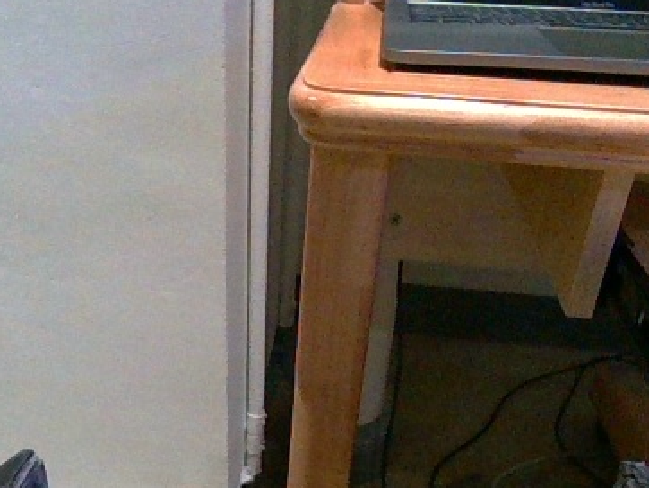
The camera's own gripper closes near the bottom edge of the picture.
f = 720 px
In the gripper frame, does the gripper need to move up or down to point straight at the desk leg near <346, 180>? Move down.
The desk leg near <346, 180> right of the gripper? yes
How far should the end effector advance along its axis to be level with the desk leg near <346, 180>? 10.1 inches or so.
